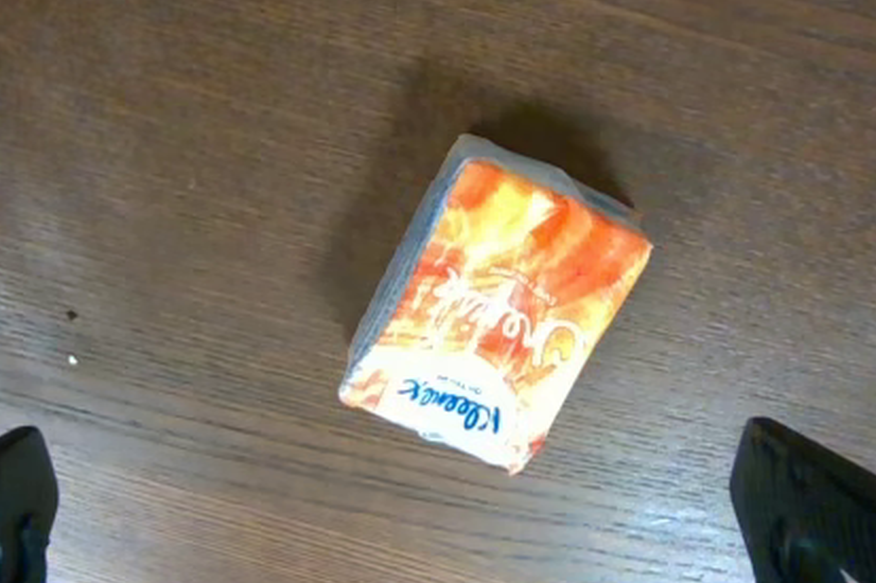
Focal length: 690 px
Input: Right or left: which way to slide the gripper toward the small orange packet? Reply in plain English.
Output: Hmm, right.
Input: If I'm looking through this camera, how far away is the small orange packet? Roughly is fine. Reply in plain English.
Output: Around 17 cm.
